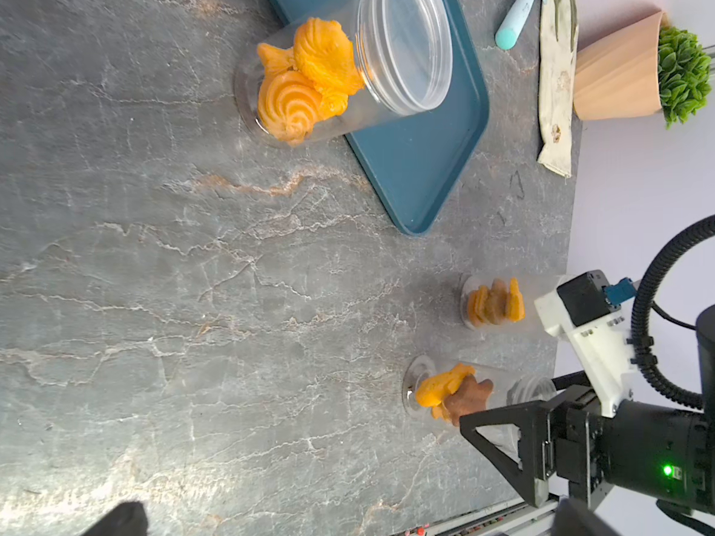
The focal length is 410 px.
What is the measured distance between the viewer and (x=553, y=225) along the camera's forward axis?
675 mm

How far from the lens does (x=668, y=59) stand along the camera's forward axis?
639 millimetres

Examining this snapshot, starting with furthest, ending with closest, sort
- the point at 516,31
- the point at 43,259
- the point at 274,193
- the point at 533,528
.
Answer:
the point at 533,528 > the point at 516,31 > the point at 274,193 > the point at 43,259

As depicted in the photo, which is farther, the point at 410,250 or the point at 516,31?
the point at 516,31

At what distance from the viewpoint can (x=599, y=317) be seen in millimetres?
271

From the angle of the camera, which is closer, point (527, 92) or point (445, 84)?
point (445, 84)

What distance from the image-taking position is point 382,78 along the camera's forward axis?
0.20 m

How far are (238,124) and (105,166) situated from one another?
87 millimetres

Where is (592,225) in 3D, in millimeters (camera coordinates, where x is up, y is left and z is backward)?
(70, -423, -769)

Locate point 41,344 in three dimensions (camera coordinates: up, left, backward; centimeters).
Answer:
(-3.5, 15.4, -18.9)

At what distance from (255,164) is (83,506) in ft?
0.69

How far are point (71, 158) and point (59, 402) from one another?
4.50 inches

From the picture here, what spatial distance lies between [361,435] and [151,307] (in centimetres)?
21.1

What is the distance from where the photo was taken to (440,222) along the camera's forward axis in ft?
1.45

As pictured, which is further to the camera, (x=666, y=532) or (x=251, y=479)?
(x=666, y=532)

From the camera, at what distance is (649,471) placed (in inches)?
9.51

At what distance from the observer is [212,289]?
254mm

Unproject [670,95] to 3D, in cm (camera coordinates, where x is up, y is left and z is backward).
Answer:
(23.6, -46.1, -64.4)

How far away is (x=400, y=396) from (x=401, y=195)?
0.590 ft

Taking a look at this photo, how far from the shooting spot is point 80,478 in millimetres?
200

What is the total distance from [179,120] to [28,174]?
0.08 m

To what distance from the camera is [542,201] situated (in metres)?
0.64

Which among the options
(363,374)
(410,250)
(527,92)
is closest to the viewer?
(363,374)
